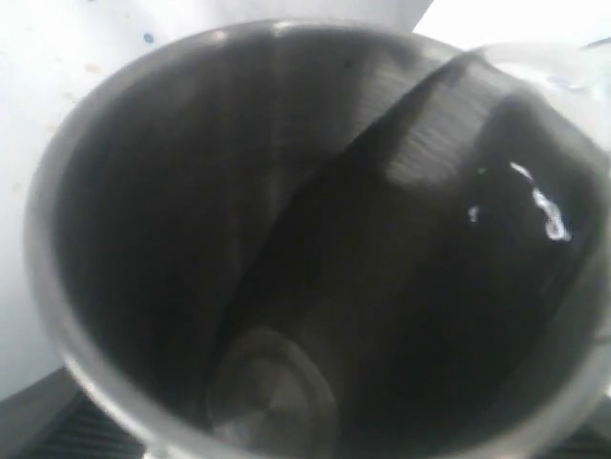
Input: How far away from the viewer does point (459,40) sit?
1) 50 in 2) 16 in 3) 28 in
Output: 2)
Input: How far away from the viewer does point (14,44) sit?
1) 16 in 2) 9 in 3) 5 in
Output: 1)
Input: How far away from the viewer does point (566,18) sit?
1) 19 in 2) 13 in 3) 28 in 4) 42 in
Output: 2)
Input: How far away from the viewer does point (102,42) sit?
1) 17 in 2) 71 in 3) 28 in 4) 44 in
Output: 1)
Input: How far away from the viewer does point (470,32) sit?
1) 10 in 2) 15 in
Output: 2)
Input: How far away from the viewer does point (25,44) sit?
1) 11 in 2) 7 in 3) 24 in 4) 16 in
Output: 4)
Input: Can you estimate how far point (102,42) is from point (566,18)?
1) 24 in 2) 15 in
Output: 2)
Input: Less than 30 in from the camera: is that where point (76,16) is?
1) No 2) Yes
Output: 2)
